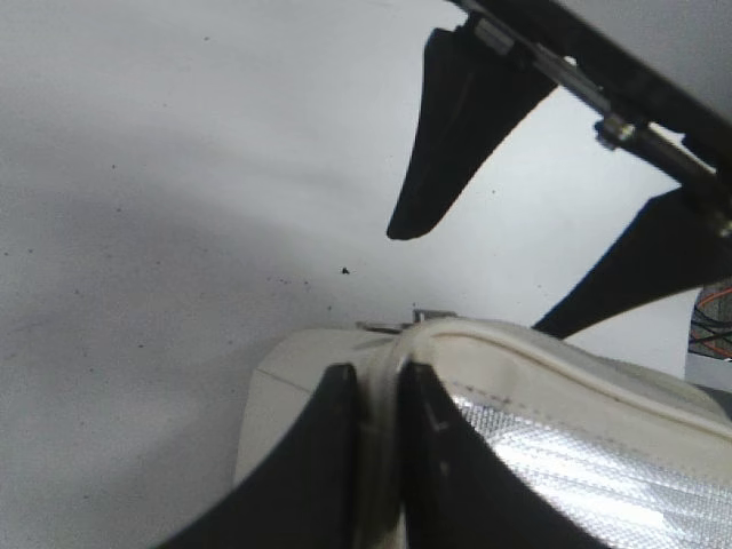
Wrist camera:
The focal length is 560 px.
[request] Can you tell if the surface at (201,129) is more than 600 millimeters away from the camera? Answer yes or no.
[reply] no
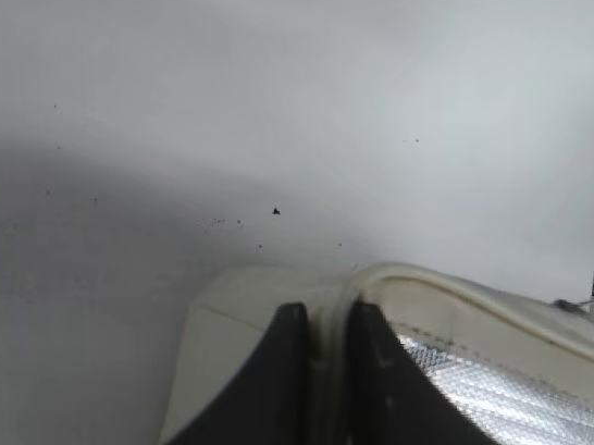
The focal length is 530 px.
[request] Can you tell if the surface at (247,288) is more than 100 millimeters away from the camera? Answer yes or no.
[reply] yes
